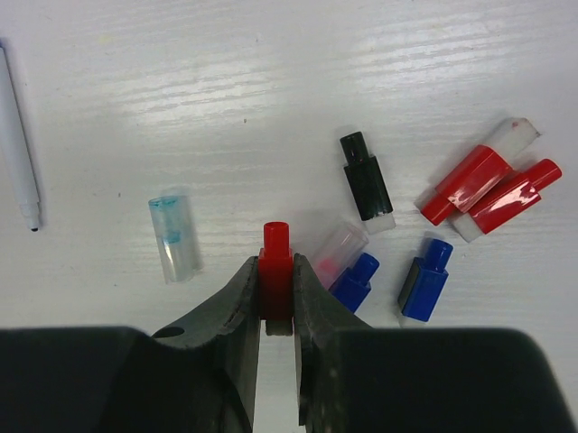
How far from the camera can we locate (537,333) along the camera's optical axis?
15.5 cm

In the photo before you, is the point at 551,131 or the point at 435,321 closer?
the point at 551,131

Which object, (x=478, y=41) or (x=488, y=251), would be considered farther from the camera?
(x=488, y=251)

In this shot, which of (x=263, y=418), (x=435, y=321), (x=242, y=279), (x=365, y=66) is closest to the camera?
(x=242, y=279)

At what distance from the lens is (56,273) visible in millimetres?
177

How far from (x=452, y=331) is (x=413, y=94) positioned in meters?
0.120

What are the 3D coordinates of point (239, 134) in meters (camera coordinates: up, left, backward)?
(0.035, 0.021, -0.147)

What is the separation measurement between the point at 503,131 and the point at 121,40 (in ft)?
0.497

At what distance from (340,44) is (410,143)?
0.046m

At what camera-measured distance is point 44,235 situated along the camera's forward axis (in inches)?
6.76

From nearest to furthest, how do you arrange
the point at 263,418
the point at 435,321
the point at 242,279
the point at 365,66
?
the point at 242,279 < the point at 365,66 < the point at 435,321 < the point at 263,418

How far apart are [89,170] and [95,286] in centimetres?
5.8

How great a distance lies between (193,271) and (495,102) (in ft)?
0.473

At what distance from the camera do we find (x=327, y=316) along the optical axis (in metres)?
0.084

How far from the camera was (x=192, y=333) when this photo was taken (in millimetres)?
72

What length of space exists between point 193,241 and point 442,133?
11.4cm

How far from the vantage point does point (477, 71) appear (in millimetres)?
130

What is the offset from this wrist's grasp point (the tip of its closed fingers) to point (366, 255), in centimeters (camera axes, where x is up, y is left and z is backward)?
(0.4, -3.7, -0.1)

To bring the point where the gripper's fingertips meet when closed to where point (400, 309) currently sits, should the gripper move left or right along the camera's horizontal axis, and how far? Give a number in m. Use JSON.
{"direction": "right", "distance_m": 0.053}

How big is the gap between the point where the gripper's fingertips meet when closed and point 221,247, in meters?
0.030

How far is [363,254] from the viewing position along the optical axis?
0.496ft

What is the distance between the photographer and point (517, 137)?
0.125m

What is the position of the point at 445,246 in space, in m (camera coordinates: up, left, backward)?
(-0.011, -0.062, -0.142)

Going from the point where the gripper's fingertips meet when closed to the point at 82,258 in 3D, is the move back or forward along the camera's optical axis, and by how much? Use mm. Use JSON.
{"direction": "forward", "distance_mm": 24}

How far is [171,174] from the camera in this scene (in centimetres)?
15.5

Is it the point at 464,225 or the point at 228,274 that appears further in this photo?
the point at 228,274

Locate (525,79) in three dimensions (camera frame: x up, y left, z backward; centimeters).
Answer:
(5.1, -8.6, -12.9)
